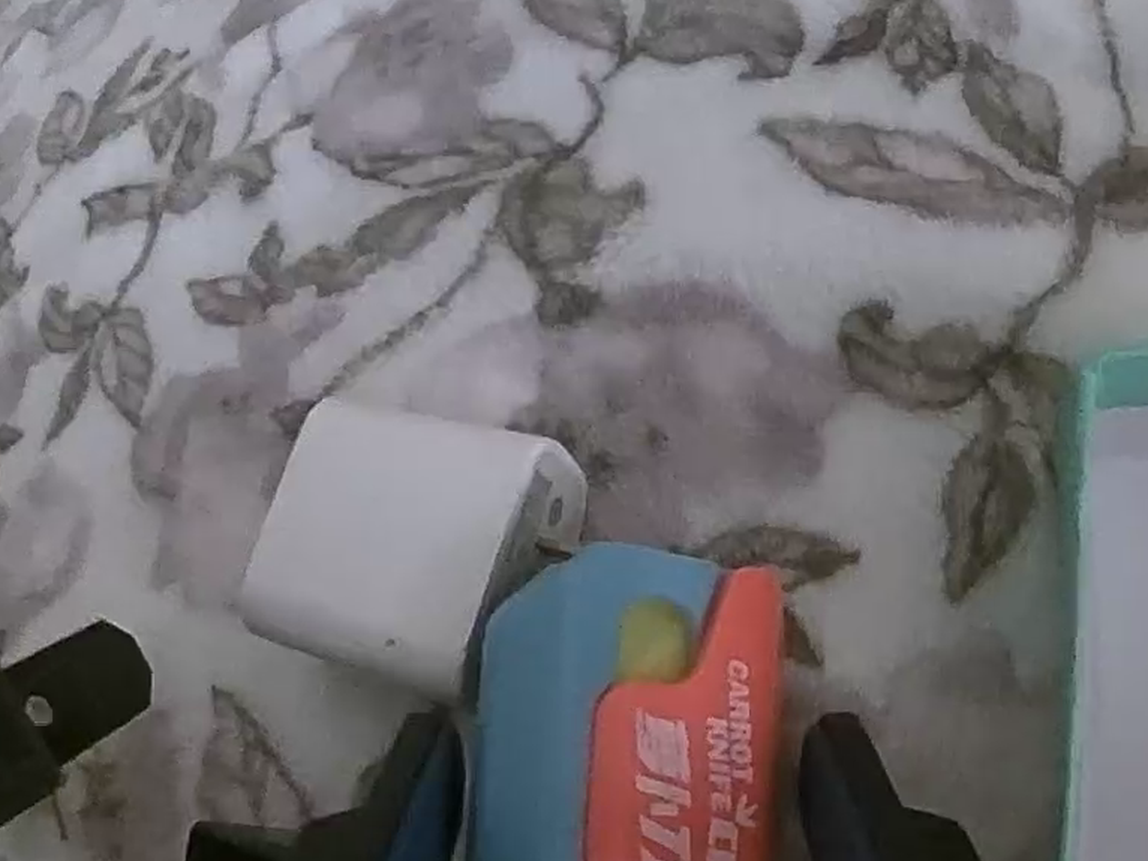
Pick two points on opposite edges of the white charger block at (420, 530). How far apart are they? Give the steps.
Actual size ≈ 4.0 cm
Opposite edges: (369, 673), (459, 423)
Size in pixels = √((459 − 369)² + (673 − 423)²) = 266 px
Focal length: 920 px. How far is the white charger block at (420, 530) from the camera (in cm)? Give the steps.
Distance = focal length × actual size / size in pixels = 920 × 4.0 / 266 = 13.8 cm
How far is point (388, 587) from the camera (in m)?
0.131
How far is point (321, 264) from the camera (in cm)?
19.5
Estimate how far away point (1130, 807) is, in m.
0.110
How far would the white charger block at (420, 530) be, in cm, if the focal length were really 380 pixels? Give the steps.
Distance = focal length × actual size / size in pixels = 380 × 4.0 / 266 = 5.7 cm
